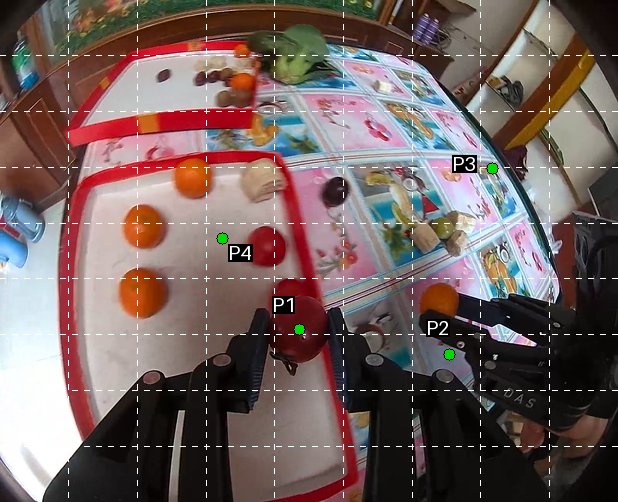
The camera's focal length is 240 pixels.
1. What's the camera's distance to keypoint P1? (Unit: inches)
The depth is 4.1 in.
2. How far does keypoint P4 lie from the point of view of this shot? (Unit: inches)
About 7.6 in.
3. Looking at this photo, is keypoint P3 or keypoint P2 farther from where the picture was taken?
Keypoint P3, it's more distant.
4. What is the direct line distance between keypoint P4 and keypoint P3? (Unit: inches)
21.6 in or so.
